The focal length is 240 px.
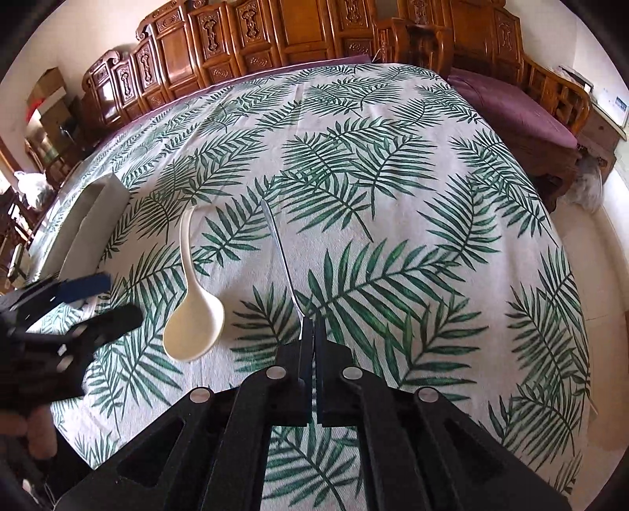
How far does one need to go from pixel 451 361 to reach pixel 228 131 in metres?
0.398

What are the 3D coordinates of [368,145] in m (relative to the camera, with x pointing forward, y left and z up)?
(0.247, -0.064, 0.137)

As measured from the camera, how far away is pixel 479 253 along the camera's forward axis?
0.164m

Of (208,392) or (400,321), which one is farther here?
(400,321)

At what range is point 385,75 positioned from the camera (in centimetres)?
37.3

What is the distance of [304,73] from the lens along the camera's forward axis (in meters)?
0.428

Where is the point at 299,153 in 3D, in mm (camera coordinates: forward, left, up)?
(257, 16, 128)

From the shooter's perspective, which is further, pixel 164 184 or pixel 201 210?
pixel 164 184

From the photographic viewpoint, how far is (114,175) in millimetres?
251

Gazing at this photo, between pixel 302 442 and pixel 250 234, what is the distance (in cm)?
16.9

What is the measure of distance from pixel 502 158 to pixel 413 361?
276 millimetres

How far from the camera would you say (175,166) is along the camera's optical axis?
300 mm

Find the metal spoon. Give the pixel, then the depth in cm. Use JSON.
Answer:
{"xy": [281, 252], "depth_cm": 19.3}

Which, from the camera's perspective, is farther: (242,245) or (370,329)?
(242,245)

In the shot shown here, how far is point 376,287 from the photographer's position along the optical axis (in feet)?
0.544

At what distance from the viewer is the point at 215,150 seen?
298 millimetres

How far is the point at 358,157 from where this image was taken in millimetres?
239

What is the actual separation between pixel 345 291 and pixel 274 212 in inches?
3.95
